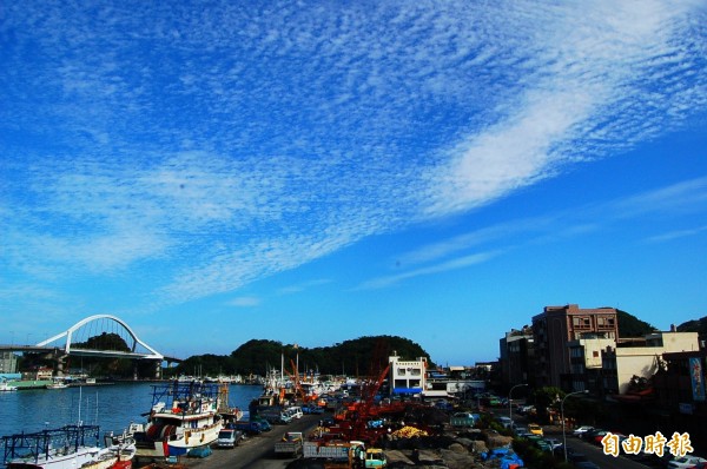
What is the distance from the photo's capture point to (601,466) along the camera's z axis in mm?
45188

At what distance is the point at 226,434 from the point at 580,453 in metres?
31.3

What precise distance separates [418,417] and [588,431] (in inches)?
761

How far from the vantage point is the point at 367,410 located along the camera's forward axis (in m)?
72.4

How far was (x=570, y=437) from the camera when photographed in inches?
2403

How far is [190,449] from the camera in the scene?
54.9 metres

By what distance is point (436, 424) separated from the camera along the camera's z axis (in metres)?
68.8

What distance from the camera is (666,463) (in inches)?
1736

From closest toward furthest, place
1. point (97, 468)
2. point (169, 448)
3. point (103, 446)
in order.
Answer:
point (97, 468) < point (169, 448) < point (103, 446)

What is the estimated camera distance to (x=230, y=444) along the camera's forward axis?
57594mm

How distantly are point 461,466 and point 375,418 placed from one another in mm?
33226

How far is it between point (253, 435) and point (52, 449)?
88.9 ft

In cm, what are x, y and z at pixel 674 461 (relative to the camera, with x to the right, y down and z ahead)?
(2166, 1530, 4228)

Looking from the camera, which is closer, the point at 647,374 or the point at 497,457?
the point at 497,457

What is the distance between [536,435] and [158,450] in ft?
110

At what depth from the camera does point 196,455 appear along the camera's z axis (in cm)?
5156

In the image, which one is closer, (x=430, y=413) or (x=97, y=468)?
(x=97, y=468)

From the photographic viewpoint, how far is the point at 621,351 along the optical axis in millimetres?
78500

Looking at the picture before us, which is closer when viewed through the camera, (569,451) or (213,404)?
(569,451)

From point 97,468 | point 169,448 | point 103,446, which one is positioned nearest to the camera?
point 97,468

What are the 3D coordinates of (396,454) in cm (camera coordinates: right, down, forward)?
(319, 1628, 4644)

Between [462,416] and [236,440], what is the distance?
84.7 ft

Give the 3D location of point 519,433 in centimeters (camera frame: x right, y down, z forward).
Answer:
(1591, 1908, 6022)
